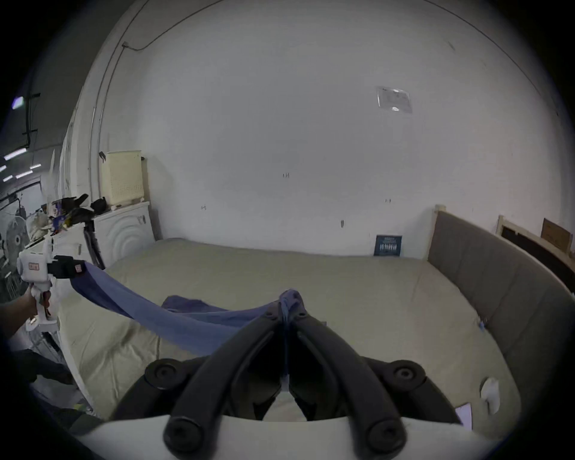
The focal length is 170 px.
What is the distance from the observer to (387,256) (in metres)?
0.922

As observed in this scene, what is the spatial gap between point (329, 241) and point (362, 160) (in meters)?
0.518

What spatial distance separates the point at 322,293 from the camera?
64.1cm

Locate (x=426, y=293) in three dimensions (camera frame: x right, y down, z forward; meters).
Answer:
(0.577, 0.261, 0.525)

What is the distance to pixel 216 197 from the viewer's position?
44.18 inches

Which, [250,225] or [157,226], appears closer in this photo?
[250,225]

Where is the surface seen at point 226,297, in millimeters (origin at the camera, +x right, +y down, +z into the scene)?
(-238, 263, 607)

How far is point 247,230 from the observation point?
113.4cm

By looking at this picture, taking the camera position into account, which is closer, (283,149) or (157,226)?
(283,149)

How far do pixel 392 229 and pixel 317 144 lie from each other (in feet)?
2.206

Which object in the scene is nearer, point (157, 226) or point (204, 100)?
point (204, 100)

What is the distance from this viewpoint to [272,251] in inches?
41.61

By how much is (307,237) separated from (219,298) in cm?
63.7

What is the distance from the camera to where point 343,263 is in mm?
881

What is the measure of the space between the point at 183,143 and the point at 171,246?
812mm

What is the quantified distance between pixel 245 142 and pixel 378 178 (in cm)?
83.1

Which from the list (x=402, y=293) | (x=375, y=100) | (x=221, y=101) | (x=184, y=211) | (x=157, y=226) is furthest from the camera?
(x=157, y=226)

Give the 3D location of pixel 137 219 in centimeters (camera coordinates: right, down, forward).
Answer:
(-126.0, -8.8, 106.1)

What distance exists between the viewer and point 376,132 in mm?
775

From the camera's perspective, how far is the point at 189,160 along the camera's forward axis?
3.590 ft

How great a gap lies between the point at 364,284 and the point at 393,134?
83.4 cm

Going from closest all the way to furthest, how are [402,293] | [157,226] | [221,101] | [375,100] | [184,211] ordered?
[402,293], [375,100], [221,101], [184,211], [157,226]

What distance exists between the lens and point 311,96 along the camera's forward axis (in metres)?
0.795
